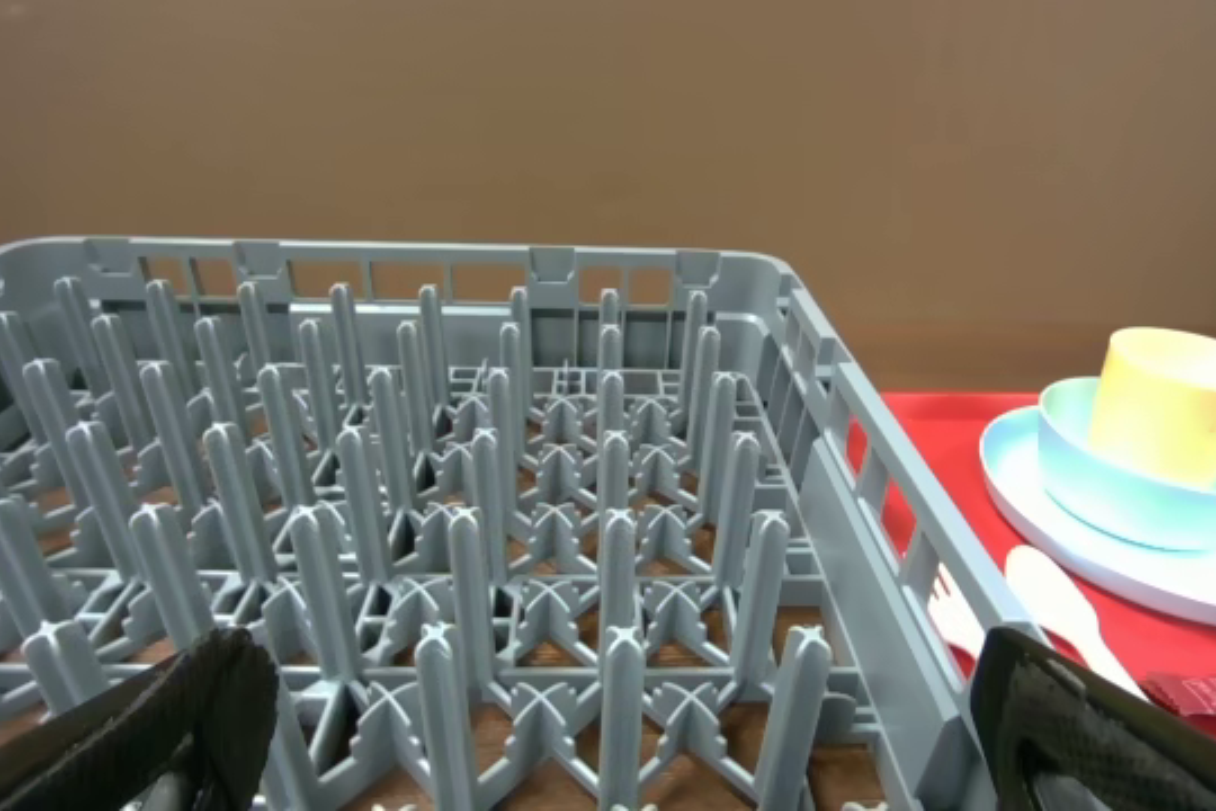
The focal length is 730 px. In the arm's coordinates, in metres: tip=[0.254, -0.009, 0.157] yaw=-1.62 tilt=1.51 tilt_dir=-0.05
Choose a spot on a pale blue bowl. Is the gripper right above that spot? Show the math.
Pale blue bowl: at (1160, 514)
Where the gripper would land: below the image
Gap right in the image ≈ 0.272 m
Gap up in the image ≈ 0.223 m
Image right, in the arm's axes = (cos(yaw), sin(yaw)) = (cos(-1.62), sin(-1.62)) = (-0.049, -0.999)
Image up, in the arm's axes = (-sin(yaw), cos(yaw)) = (0.999, -0.049)
Move = gap right × image right + gap up × image up = 0.272 × (-0.049, -0.999) + 0.223 × (0.999, -0.049) = (0.209, -0.283) m
Goal = tip + move = (0.254, -0.009) + (0.209, -0.283) = (0.463, -0.292) m
Length of the move = √(0.209² + (-0.283)²) = 0.352 m
Lined up (within 0.02 m)? 0.352 ≥ 0.02, so no
